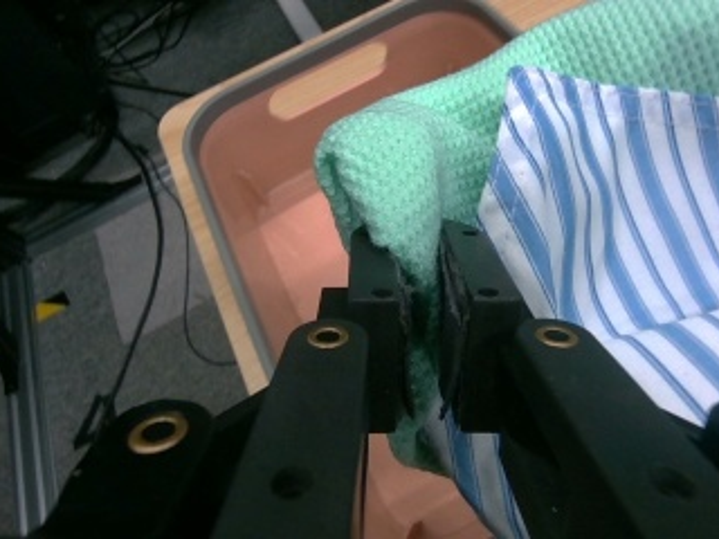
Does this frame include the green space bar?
No
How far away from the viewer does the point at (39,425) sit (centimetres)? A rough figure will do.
106 cm
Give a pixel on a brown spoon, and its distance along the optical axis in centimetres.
Not in this picture
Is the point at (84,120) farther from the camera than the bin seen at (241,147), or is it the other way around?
The point at (84,120)
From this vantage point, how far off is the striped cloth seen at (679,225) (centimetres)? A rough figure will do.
10 cm
